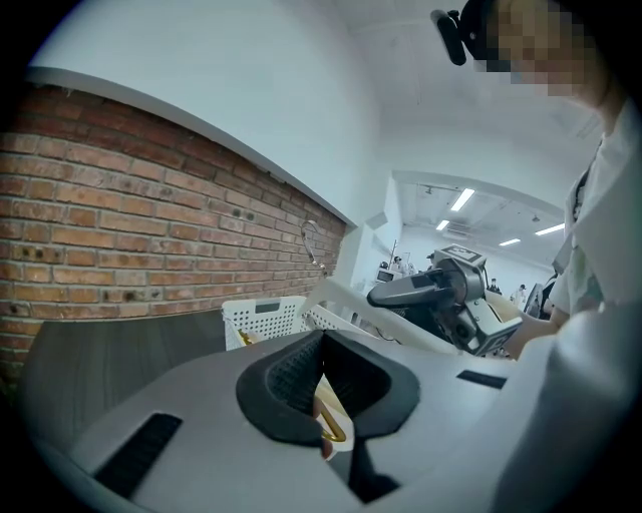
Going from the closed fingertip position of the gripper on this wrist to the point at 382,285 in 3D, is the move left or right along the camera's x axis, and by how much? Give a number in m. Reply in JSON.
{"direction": "right", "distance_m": 0.068}

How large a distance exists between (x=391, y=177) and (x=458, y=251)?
171.0 centimetres

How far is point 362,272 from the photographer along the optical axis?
179.8cm

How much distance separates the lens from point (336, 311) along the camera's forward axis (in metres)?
1.58

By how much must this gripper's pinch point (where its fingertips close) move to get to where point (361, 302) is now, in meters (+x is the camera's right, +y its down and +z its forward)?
(0.041, 0.004, 0.071)

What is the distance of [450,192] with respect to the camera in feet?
9.23

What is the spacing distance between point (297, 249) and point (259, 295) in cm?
38.3

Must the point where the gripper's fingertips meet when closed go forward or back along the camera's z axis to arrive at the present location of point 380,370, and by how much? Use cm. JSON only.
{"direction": "back", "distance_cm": 5.1}

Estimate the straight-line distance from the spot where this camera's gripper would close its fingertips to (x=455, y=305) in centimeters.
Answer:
15.7

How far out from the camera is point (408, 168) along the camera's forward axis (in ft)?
4.45

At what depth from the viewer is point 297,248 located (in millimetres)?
1012

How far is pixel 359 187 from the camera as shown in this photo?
1.34 metres

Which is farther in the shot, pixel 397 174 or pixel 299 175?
pixel 397 174

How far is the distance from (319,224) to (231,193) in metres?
0.71

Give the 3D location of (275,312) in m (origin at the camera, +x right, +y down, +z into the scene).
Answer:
(-0.135, 0.163, 0.413)

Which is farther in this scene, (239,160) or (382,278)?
(382,278)

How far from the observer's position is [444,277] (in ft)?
0.55

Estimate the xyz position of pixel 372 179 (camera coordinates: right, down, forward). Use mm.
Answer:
(546, -825, 1497)

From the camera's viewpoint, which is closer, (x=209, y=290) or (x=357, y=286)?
(x=209, y=290)

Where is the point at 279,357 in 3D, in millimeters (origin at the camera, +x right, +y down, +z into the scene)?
(-22, 53, 68)

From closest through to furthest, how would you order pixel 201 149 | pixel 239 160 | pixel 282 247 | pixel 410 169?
1. pixel 201 149
2. pixel 239 160
3. pixel 282 247
4. pixel 410 169

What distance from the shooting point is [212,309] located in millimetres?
578

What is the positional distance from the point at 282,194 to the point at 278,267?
42.2 centimetres

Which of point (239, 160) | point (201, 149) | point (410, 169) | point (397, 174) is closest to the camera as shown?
point (201, 149)

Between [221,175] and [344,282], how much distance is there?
54.54 inches

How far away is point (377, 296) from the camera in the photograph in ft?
0.56

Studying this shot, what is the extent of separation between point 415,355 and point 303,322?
44.9 cm
